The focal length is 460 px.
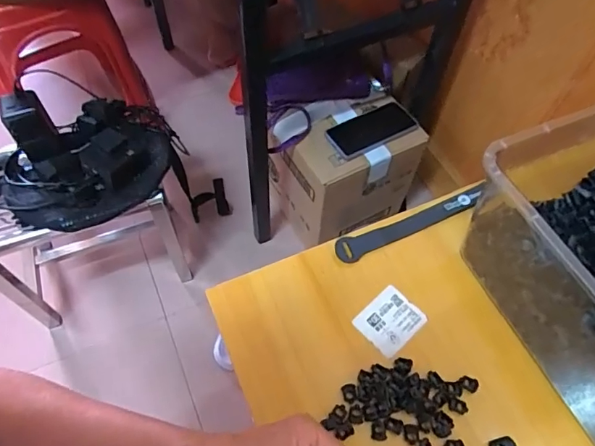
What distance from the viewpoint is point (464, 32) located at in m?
0.83

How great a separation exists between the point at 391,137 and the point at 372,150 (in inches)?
1.91

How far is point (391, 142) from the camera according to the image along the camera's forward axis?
84.8cm

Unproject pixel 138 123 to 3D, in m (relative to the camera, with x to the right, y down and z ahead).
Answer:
(-0.290, -0.181, 0.818)

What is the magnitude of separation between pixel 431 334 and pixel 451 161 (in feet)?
2.22

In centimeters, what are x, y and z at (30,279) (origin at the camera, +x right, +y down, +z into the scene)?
(-55.0, 11.5, 91.9)

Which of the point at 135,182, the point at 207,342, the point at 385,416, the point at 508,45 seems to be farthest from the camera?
the point at 207,342

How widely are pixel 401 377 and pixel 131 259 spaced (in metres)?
0.78

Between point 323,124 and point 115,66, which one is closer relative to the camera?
point 323,124

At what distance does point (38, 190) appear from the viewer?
715 mm

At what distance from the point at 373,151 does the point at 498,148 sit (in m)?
0.47

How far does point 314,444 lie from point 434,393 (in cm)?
14.3

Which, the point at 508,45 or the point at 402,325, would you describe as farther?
the point at 508,45

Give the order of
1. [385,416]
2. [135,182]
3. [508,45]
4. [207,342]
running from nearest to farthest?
[385,416]
[135,182]
[508,45]
[207,342]

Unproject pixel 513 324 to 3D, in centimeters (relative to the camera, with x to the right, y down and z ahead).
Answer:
(20.8, 9.8, 44.7)

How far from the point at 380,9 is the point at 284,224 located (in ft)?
1.65

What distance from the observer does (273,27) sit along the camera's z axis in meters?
0.85

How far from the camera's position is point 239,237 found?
1.09 m

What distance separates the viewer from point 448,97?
948mm

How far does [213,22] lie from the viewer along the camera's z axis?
4.199 feet

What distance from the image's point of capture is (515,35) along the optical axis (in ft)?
2.66

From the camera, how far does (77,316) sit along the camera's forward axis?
37.56 inches

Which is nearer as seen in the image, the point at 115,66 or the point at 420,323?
the point at 420,323
